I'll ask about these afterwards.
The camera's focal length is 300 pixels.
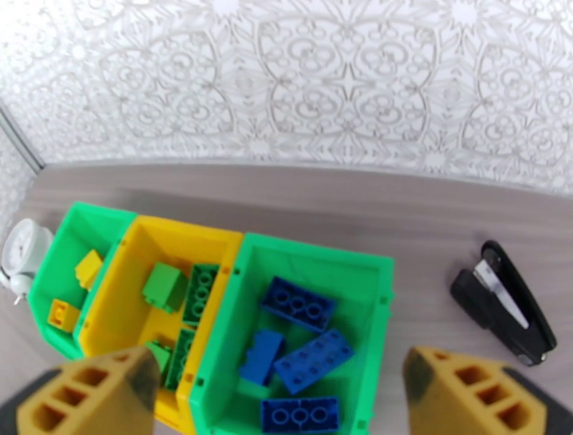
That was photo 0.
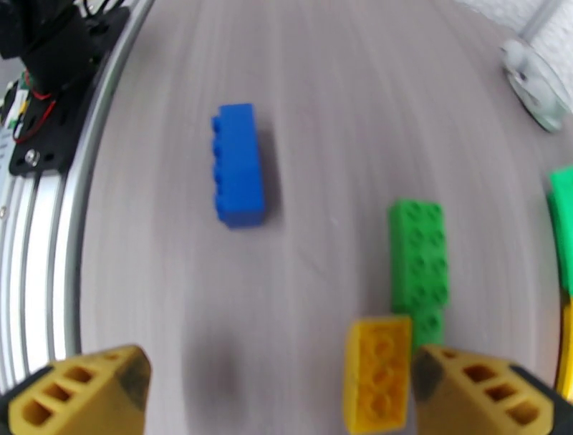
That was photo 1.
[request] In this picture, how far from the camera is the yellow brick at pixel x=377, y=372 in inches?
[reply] ~5.1 inches.
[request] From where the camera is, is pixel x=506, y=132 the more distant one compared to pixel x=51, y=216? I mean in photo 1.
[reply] Yes.
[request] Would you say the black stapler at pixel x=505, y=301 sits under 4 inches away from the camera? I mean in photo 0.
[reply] No.
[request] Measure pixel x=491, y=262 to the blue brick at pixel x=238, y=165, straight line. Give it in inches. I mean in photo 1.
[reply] ~7.6 inches.
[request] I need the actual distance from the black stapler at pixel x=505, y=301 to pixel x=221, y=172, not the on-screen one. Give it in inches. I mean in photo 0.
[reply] ~15.0 inches.
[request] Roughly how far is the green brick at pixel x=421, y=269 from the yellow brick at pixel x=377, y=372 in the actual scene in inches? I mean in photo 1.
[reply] ~2.4 inches.
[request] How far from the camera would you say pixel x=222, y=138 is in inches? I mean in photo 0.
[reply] ~16.1 inches.
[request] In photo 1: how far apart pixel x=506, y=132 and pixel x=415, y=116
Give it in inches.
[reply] ~5.0 inches.
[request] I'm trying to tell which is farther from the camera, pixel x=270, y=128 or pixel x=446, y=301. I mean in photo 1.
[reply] Pixel x=270, y=128.
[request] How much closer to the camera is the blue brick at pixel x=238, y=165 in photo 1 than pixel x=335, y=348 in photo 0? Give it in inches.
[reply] 3.4 inches.
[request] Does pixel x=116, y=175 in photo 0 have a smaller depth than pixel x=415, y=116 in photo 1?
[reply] No.
